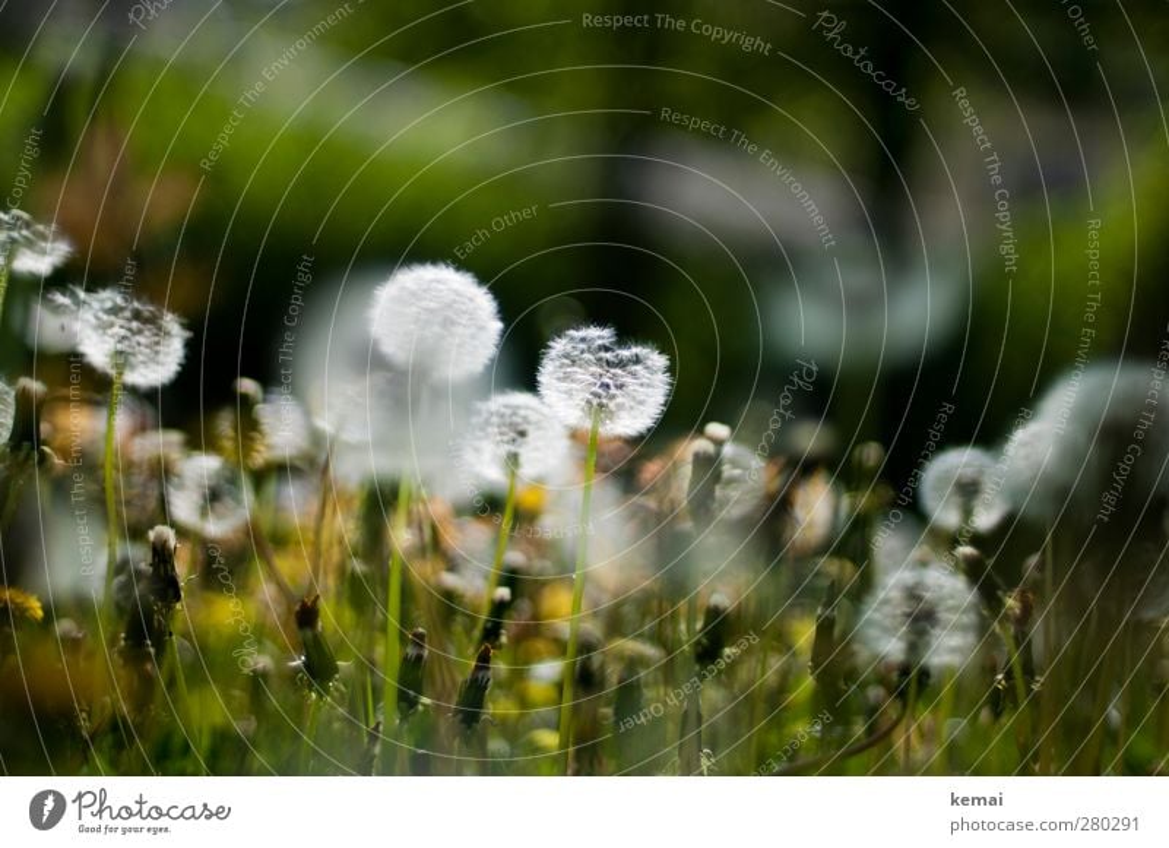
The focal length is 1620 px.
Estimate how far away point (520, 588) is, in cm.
48.2
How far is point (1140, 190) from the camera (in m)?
0.50
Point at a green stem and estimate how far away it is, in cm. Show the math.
Pixel: (577, 594)
Opposite edges: (566, 772), (595, 410)
Apparent size = √((595 - 566)² + (772 - 410)²) = 363 px
Actual size ≈ 10.8 cm
Distance from the camera = focal length · actual size / apparent size = 1620 · 10.8 / 363 = 48.2 cm
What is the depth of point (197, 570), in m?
0.47
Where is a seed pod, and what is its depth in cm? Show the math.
Pixel: (154, 595)
Opposite edges: (142, 648), (167, 527)
Apparent size = √((167 - 142)² + (648 - 527)²) = 124 px
Actual size ≈ 3.6 cm
Distance from the camera = focal length · actual size / apparent size = 1620 · 3.6 / 124 = 47.0 cm
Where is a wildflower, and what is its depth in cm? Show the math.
Pixel: (127, 337)
Opposite edges: (59, 294), (179, 367)
Apparent size = √((179 - 59)² + (367 - 294)²) = 140 px
Actual size ≈ 4.1 cm
Distance from the camera = focal length · actual size / apparent size = 1620 · 4.1 / 140 = 47.4 cm
